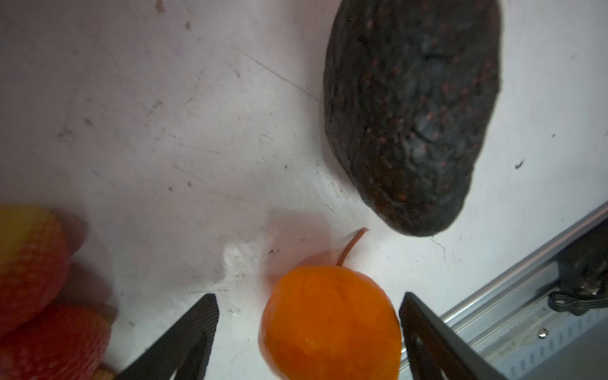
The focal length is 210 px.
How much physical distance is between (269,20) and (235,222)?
0.258ft

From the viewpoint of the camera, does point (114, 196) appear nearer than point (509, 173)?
Yes

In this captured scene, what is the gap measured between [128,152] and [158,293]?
63mm

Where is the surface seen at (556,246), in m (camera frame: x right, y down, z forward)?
(0.188, 0.042, 0.159)

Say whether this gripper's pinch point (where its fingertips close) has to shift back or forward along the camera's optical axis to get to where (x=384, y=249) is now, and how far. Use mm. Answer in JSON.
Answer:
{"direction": "forward", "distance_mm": 31}

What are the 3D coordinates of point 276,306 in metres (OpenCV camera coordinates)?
(-0.012, 0.046, 0.087)

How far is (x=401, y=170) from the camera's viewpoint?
6.8 centimetres

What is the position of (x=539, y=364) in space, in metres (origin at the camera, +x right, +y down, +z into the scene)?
(0.223, 0.159, 0.203)

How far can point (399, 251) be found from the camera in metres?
0.128

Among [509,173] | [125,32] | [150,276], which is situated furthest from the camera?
[509,173]

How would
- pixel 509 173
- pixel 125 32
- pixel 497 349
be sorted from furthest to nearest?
pixel 497 349, pixel 509 173, pixel 125 32

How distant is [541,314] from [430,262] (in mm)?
141

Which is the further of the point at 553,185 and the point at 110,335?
the point at 553,185

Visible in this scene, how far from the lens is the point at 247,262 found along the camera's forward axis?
4.19 inches

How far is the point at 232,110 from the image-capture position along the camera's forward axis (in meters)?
0.086

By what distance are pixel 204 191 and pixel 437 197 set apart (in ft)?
0.299

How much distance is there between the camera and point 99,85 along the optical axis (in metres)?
0.075

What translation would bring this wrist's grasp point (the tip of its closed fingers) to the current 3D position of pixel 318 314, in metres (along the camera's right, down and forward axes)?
(0.005, -0.005, -0.013)

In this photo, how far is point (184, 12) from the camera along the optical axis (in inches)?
2.92

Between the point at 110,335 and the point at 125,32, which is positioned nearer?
the point at 125,32

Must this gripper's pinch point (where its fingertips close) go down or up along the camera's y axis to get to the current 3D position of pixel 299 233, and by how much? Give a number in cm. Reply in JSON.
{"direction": "up", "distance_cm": 2.9}

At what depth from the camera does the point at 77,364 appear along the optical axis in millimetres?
77

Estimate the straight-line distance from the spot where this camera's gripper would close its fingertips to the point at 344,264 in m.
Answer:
0.037

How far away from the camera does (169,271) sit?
0.325 ft

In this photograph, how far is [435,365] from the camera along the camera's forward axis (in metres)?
0.078

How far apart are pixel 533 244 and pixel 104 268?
26.0cm

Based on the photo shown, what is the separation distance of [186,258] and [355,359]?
8.1cm
